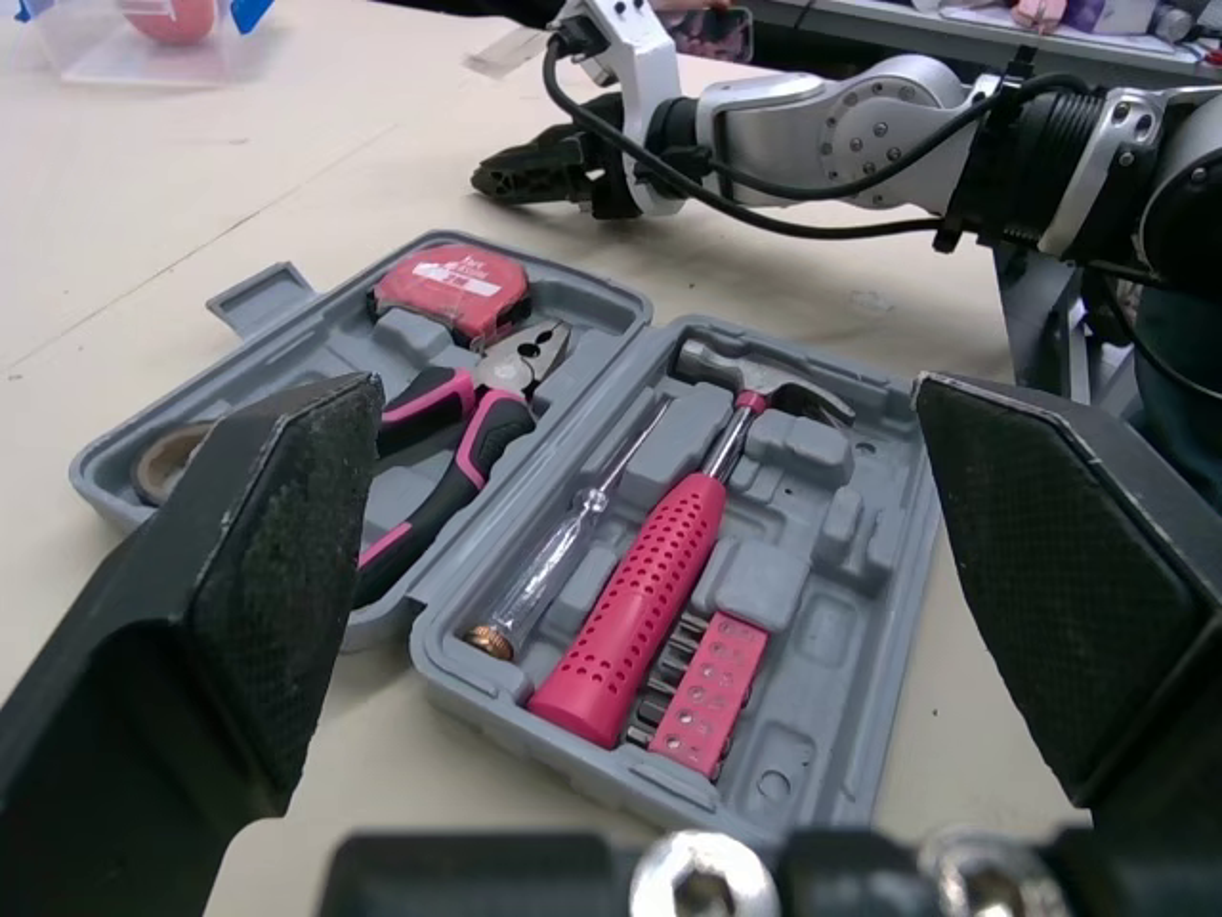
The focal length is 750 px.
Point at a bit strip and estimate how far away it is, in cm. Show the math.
Pixel: (707, 694)
Edge pixels: (682, 679), (741, 706)
Span in the image = √((741 - 682)² + (706 - 679)²) = 65 px
True span ≈ 1.6 cm
Distance from the camera = focal length · true span / span in the image = 750 · 1.6 / 65 = 18.5 cm
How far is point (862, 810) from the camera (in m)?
0.167
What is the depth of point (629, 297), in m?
0.331
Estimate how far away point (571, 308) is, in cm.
33.7
